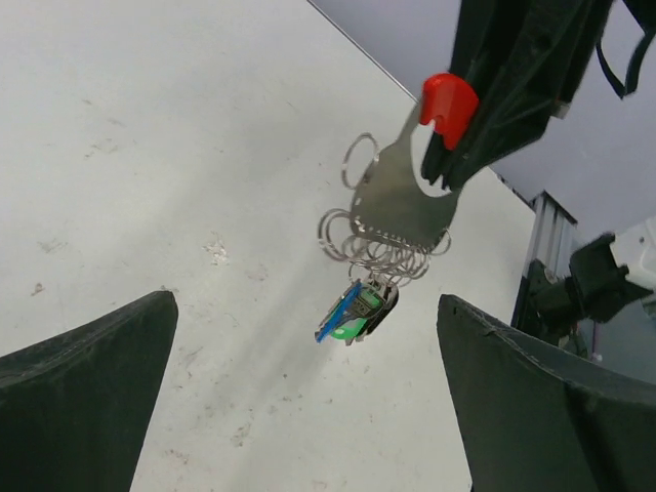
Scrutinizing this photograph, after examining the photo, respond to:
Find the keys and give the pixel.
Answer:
(354, 313)

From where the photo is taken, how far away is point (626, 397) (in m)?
0.066

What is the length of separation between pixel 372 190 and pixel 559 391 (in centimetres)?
13.1

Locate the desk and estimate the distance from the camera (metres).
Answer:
(43, 154), 0.384 metres

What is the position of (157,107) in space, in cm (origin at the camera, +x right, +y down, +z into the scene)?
(-18.6, -15.1, 47.9)

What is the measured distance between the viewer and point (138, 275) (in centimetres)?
37.5

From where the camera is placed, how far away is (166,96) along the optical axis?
494mm

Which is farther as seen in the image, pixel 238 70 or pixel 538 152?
pixel 538 152

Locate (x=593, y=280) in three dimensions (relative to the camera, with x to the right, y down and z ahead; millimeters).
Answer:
(333, 43, 556)

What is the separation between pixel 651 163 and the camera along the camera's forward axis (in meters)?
0.754

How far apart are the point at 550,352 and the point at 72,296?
1.140 ft

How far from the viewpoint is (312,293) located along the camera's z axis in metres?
0.461

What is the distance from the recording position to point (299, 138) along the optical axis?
57.5 cm

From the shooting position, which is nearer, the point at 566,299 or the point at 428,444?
the point at 428,444

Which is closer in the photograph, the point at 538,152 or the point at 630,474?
the point at 630,474

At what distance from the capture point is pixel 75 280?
13.62 inches

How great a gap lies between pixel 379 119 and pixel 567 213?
1.480 feet

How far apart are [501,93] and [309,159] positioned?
36.0 cm

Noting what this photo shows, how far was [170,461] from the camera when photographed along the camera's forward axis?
0.317 meters
